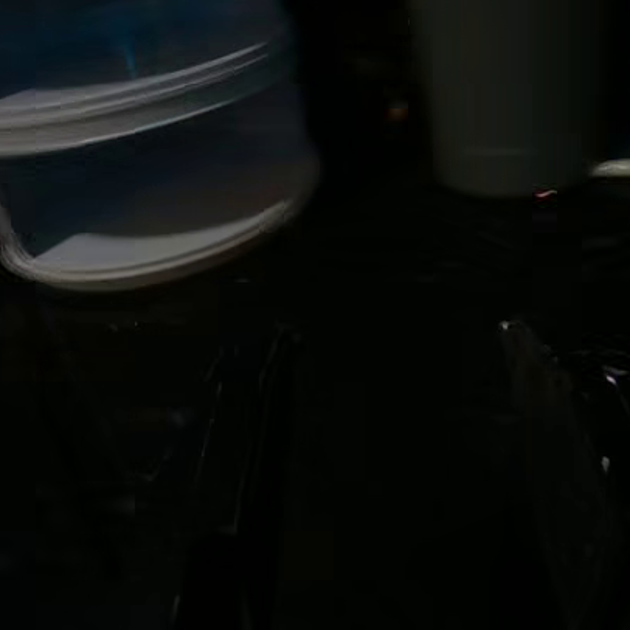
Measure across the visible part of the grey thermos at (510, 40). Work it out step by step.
Real span ≈ 10.9 cm
Edge pixels: (413, 40), (605, 40)
Apparent span = 605 − 413 = 192 px
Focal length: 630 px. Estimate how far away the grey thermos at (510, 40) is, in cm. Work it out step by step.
Distance = focal length × real span ÷ apparent span = 630 × 10.9 ÷ 192 = 35.8 cm
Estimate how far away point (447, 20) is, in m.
0.347
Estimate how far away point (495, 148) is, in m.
0.376
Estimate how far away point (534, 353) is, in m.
0.097
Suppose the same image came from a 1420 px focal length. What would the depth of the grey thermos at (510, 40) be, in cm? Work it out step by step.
Distance = focal length × real span ÷ apparent span = 1420 × 10.9 ÷ 192 = 80.6 cm
